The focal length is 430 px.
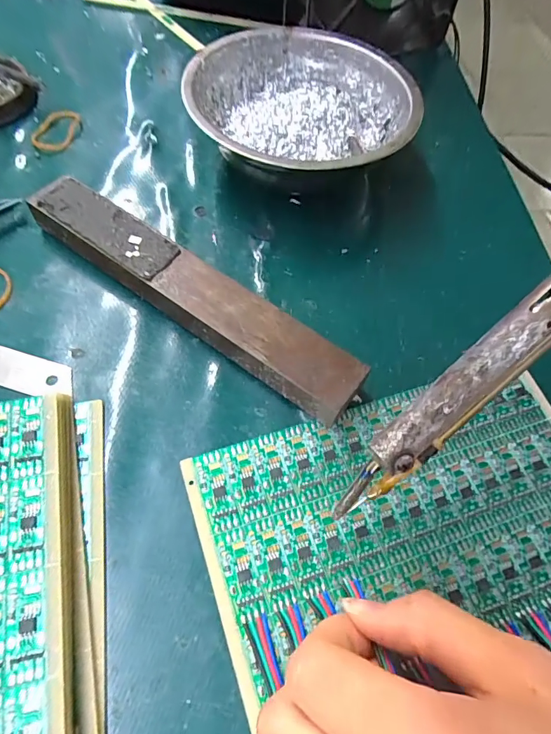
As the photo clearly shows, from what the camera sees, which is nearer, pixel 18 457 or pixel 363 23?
pixel 18 457

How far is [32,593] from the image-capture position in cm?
13.6

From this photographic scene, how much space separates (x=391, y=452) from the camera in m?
0.129

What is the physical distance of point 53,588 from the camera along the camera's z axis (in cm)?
13.7

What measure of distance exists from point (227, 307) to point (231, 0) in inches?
11.61

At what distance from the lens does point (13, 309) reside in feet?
0.682

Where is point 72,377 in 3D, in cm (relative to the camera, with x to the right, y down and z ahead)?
(-9.1, 0.5, 19.1)

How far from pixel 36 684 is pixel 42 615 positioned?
0.019m

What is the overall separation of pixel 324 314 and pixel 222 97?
0.515 feet

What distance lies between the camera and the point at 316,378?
17.8 cm

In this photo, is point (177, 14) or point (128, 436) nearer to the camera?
point (128, 436)

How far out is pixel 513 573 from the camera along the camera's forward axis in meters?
0.161

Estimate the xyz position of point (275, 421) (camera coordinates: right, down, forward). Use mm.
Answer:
(0, 24, 187)

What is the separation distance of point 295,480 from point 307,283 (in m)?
0.105

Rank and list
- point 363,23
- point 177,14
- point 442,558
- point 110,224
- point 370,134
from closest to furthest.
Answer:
point 442,558 < point 110,224 < point 370,134 < point 363,23 < point 177,14

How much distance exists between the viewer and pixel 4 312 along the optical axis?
0.676 feet

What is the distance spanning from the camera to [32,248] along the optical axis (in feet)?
0.749

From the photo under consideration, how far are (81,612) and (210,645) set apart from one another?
0.152ft

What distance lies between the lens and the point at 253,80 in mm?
283

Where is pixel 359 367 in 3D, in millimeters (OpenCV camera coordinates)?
(36, 1, 182)

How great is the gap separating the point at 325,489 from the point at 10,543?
0.382ft

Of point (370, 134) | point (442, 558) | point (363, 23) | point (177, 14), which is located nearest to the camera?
point (442, 558)
